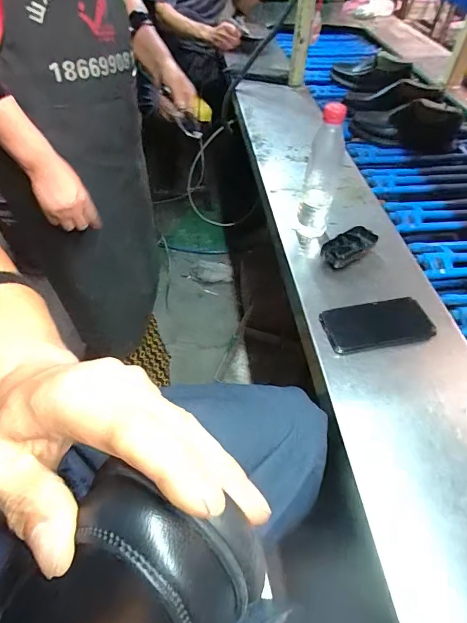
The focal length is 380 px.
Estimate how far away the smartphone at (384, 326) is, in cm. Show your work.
Opposite edges: (325, 333), (428, 317)
Actual size parallel to the image plane ≈ 16.0 cm
Size in the image = √((428 − 325)² + (333 − 317)²) = 104 px
Distance from the camera = focal length × actual size ÷ size in the image = 380 × 16.0 ÷ 104 = 58.5 cm
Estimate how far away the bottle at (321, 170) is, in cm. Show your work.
Opposite edges: (339, 102), (304, 254)
Actual size parallel to the image plane ≈ 27.7 cm
Size in the image = √((339 − 304)² + (254 − 102)²) = 156 px
Distance from the camera = focal length × actual size ÷ size in the image = 380 × 27.7 ÷ 156 = 67.5 cm
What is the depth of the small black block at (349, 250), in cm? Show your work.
Opposite edges: (324, 262), (373, 232)
Actual size parallel to the image plane ≈ 10.5 cm
Size in the image = √((373 − 324)² + (262 − 232)²) = 57 px
Distance from the camera = focal length × actual size ÷ size in the image = 380 × 10.5 ÷ 57 = 70.0 cm
